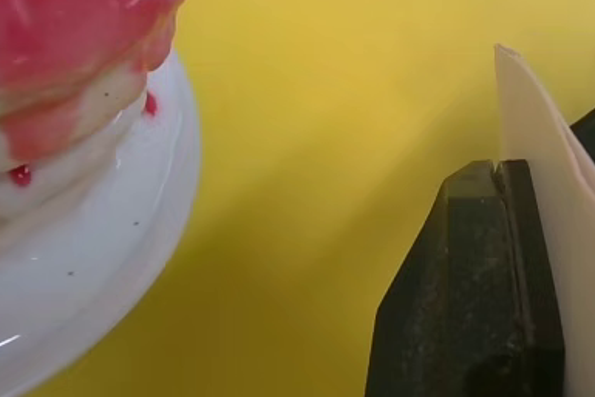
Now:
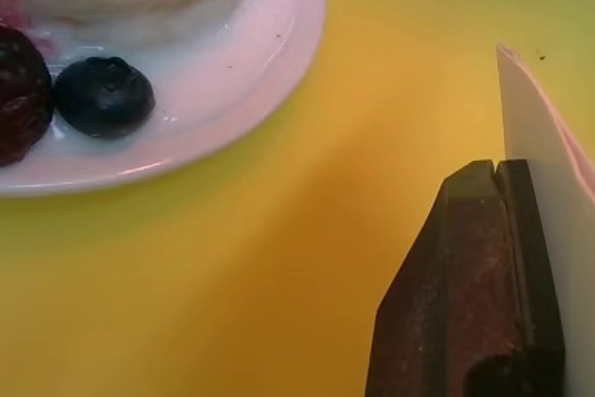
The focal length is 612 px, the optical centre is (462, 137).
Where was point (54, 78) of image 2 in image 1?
out of view
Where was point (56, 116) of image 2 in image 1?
out of view
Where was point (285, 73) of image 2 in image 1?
[133, 272]
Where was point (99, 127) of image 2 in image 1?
out of view
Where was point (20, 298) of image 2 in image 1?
out of view
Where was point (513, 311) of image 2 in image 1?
on the gripper
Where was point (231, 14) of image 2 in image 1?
[73, 213]
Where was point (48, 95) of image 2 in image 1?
out of view
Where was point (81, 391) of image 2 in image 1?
out of view
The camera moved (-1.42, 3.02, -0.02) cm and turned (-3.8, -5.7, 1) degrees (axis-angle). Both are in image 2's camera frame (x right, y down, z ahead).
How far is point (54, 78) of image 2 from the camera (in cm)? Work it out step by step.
Same point in image 1: out of view, so can't triangulate
Depth ~ 9.1 cm
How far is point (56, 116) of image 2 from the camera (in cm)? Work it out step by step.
Same point in image 1: out of view, so can't triangulate
Depth ~ 9.1 cm
